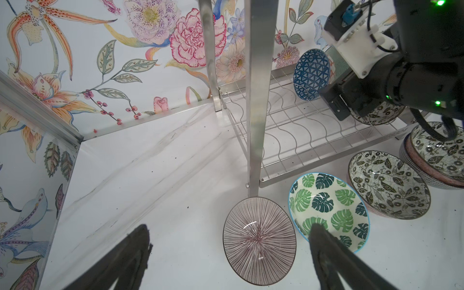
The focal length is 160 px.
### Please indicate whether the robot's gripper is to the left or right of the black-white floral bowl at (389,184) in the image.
Left.

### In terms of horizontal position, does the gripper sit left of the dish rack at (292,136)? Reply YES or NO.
YES.

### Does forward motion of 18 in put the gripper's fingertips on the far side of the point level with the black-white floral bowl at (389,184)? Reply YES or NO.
YES.

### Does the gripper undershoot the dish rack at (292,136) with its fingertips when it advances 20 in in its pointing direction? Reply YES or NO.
NO.

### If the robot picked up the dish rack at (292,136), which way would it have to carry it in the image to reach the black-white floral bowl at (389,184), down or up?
Down.

